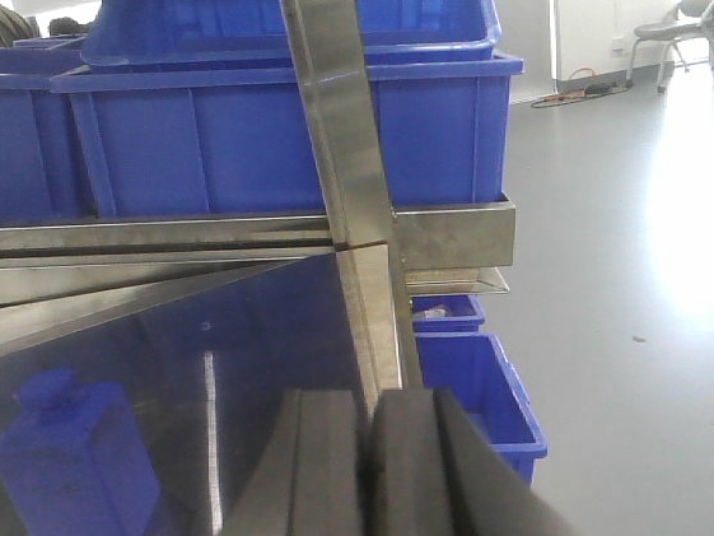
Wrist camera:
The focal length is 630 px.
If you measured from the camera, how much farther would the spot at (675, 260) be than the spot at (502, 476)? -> 194.6 cm
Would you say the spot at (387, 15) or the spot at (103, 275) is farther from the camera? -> The spot at (387, 15)
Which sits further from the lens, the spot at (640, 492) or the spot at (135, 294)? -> The spot at (640, 492)
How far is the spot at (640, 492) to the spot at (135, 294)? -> 105.4 cm
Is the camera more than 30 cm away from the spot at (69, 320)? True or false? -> True
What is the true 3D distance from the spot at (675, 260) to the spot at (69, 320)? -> 193.6 cm
